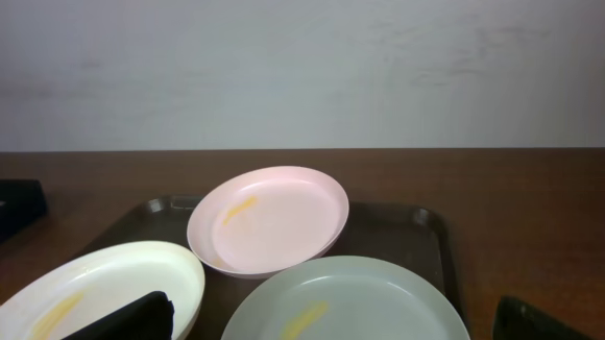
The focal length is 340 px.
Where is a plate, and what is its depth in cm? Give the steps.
Location: (346, 316)
Opposite edges: (233, 316), (457, 316)
Span in the image = 457 - 233 = 224 px
Physical span: about 18.4 cm
Distance from the camera = focal length * physical span / span in the image = 340 * 18.4 / 224 = 27.9 cm
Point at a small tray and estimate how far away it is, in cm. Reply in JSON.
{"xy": [394, 234], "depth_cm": 39.4}
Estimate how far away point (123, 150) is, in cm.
69.7
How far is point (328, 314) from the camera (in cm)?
29.9
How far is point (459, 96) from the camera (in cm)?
56.1
